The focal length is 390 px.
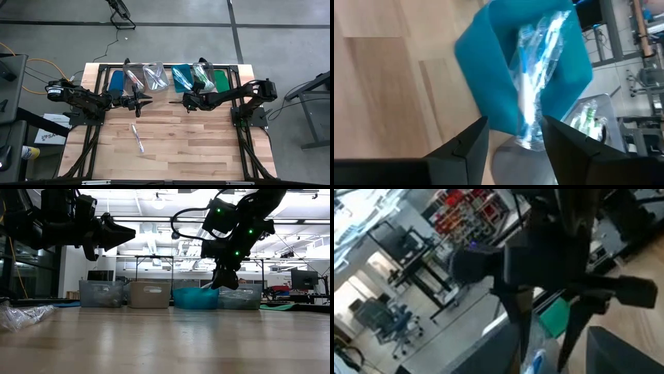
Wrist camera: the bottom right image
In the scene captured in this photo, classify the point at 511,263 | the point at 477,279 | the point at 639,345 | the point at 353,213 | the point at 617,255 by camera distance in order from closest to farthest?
the point at 511,263, the point at 477,279, the point at 639,345, the point at 617,255, the point at 353,213

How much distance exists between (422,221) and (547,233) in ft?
16.733

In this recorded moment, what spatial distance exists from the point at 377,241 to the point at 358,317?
3.304ft

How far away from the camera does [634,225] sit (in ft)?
1.971

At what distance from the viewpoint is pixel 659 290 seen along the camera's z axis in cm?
47.6

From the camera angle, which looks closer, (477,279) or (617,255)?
(477,279)

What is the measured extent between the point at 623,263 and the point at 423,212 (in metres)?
4.838

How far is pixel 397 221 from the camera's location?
523.2 cm

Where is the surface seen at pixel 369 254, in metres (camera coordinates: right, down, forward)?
(-1.667, -0.352, 5.169)

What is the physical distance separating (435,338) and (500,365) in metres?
5.369

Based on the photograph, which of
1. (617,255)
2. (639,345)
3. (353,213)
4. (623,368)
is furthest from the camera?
(353,213)

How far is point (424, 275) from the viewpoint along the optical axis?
531.3 cm

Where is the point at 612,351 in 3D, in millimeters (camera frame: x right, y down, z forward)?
(26, 16, 86)

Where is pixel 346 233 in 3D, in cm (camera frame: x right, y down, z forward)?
(-190.9, -60.0, 503.4)

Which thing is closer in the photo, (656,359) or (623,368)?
(623,368)

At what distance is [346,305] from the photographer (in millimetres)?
4985

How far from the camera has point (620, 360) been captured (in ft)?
0.267

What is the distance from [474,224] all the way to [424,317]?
140.2 centimetres

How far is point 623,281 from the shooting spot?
324 mm

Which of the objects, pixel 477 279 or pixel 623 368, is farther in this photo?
pixel 477 279

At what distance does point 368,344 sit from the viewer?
4988mm

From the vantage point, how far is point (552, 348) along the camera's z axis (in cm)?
49.5

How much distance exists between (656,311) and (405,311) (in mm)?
4978
